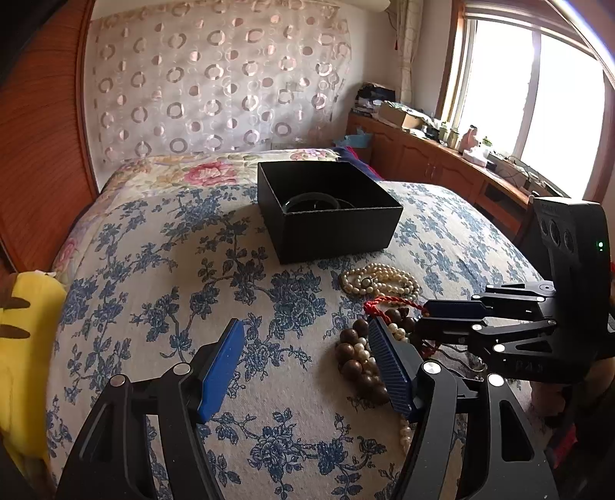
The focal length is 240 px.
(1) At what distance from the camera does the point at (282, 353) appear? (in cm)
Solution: 16 cm
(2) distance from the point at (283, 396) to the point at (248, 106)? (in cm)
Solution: 212 cm
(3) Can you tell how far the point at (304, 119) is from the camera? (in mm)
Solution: 1882 mm
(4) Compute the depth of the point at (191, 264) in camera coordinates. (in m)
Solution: 0.21 m
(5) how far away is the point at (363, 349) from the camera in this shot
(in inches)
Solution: 6 in
